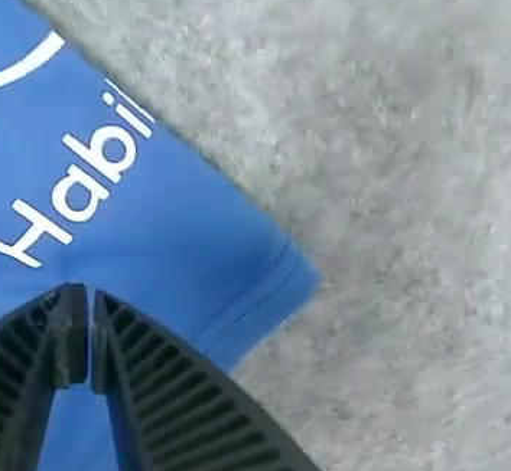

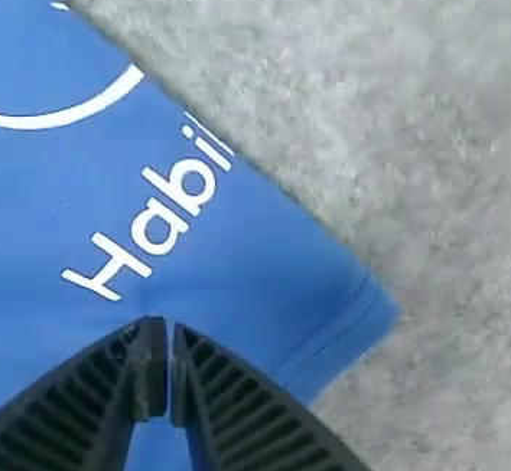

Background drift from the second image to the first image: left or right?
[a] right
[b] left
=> b
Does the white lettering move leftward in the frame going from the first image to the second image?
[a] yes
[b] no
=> b
